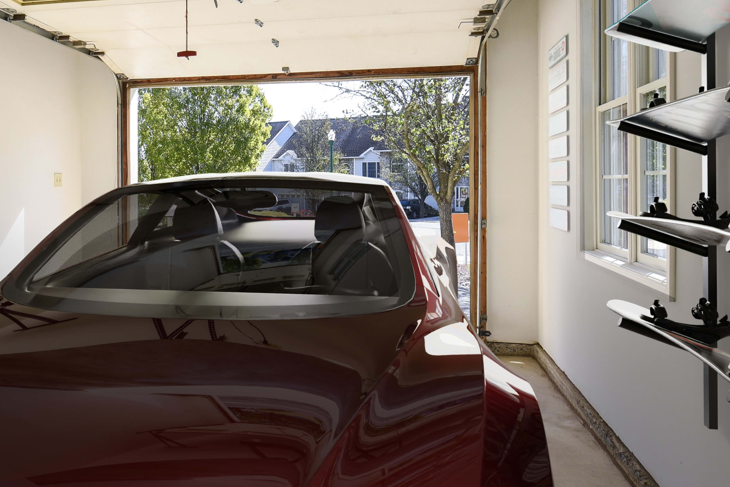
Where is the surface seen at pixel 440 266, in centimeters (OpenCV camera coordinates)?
(25, 8, 253)

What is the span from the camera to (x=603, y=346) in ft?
12.4

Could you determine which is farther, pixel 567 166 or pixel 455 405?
pixel 567 166

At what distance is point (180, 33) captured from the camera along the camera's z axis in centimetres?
507

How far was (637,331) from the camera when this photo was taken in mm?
2253

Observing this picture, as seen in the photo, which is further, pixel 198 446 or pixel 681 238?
pixel 681 238

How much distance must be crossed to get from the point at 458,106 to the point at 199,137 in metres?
5.75

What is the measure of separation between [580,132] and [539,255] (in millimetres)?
1911

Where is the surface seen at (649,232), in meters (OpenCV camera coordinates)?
(0.87, -0.05, 2.36)

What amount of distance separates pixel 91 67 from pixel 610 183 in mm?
4769

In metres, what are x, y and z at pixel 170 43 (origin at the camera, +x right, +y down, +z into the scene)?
(-1.62, -1.67, 5.31)

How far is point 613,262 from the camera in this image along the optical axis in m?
3.61

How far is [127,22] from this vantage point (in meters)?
4.54

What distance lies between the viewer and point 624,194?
380 centimetres

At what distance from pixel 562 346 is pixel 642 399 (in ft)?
5.69

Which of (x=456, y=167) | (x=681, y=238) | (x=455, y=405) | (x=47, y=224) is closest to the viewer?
(x=455, y=405)

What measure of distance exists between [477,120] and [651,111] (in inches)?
161

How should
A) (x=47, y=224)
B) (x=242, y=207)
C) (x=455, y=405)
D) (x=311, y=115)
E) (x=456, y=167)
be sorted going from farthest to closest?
(x=311, y=115) > (x=456, y=167) > (x=47, y=224) > (x=242, y=207) > (x=455, y=405)

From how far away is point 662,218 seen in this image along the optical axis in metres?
2.02

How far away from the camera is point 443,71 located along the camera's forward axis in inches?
255

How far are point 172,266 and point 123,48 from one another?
428cm

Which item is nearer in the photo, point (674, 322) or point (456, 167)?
point (674, 322)

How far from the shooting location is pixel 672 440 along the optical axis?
2.81m
